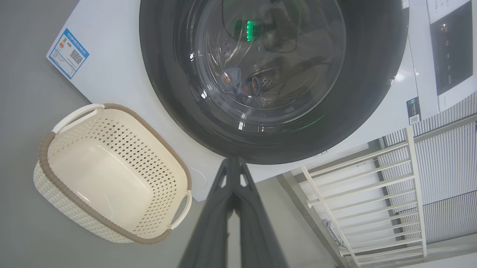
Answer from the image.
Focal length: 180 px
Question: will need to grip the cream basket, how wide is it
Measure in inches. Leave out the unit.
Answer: 11.7

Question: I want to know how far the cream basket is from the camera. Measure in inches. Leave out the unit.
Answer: 16.8

